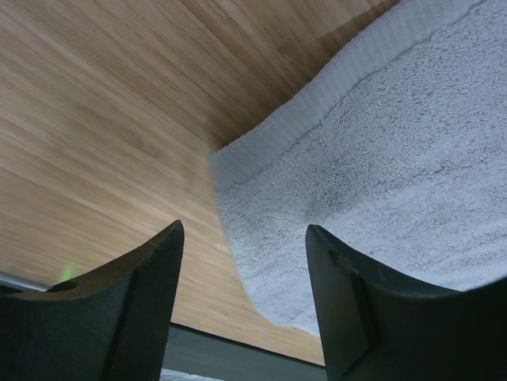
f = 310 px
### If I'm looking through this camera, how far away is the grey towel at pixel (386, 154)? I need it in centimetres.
13.5 cm.

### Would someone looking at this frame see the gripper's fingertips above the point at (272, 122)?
No.

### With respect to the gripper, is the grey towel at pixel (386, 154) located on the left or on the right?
Right.

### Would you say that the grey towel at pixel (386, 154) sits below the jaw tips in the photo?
No.

